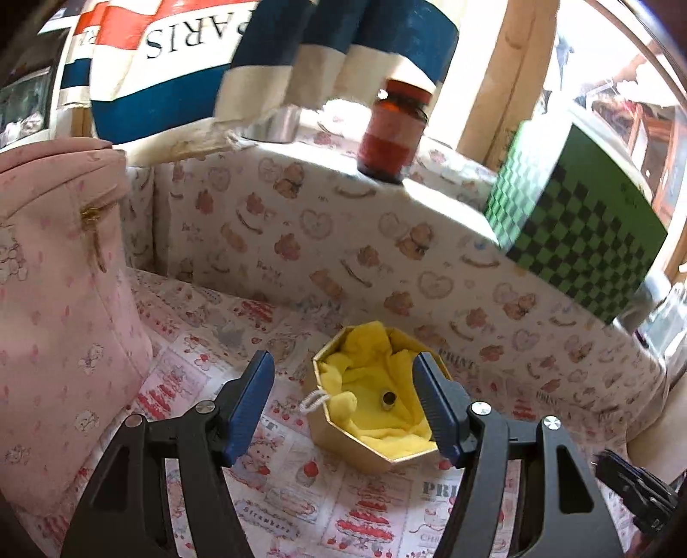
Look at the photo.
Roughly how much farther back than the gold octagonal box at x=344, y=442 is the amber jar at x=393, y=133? 5.8 cm
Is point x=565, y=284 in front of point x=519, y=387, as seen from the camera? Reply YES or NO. YES
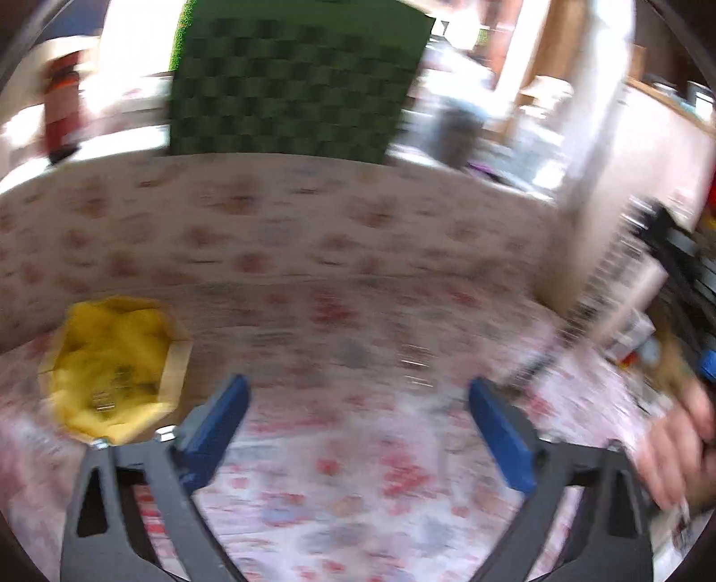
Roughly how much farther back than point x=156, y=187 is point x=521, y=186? 19.1 cm
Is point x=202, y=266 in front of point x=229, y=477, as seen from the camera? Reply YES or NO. NO
